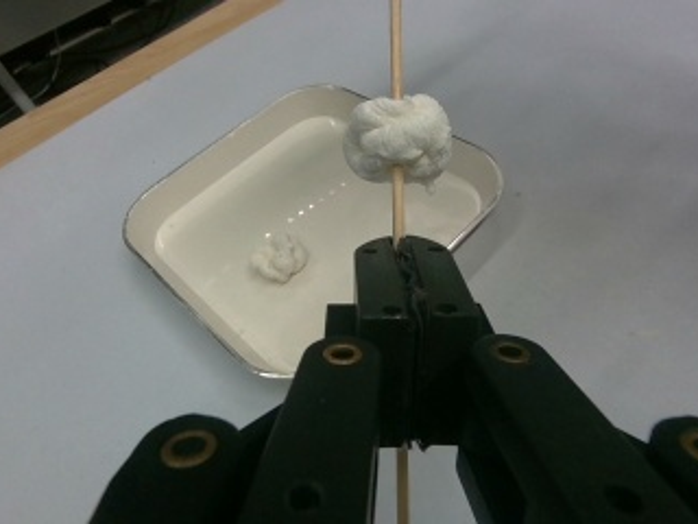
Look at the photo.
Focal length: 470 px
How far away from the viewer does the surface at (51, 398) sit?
208 millimeters.
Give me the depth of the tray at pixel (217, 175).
271 millimeters.
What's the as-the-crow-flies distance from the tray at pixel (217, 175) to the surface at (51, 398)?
138 millimeters.
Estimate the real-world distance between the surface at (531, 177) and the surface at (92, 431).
234 millimeters.
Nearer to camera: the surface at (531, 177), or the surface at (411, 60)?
The surface at (531, 177).
